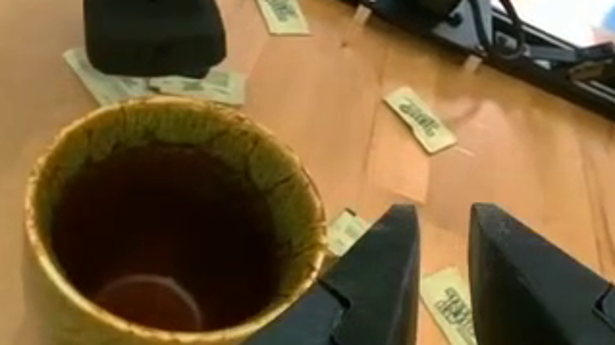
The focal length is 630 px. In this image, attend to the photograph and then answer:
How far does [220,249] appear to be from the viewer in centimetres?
29.2

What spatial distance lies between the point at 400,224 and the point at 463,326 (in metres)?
0.299

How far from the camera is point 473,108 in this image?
504mm

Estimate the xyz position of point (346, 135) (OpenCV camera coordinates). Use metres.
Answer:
(0.028, -0.026, 0.435)

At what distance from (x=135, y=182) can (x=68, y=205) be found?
3.2 centimetres

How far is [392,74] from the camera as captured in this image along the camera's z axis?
19.56 inches

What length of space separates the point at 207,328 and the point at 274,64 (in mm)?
214

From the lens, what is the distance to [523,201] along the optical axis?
45.7 cm

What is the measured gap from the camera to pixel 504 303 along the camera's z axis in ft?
0.268

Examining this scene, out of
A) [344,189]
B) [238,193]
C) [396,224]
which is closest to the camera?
[396,224]

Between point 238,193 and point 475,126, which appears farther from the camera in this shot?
point 475,126

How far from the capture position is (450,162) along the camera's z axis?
0.455 metres

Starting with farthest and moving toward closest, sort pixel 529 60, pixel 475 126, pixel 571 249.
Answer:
pixel 529 60 > pixel 475 126 > pixel 571 249

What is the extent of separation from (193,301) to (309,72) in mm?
212

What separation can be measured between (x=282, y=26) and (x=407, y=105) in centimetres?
11.5

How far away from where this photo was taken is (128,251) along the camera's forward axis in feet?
0.981

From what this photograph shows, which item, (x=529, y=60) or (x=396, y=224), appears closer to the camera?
(x=396, y=224)

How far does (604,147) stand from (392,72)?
0.686ft

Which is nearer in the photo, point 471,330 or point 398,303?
point 398,303

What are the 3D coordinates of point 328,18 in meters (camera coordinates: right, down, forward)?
(0.018, -0.129, 0.514)

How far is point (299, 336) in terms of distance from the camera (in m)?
0.063

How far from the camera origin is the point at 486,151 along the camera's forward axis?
0.477m

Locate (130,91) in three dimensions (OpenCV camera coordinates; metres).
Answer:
(-0.109, -0.051, 0.396)
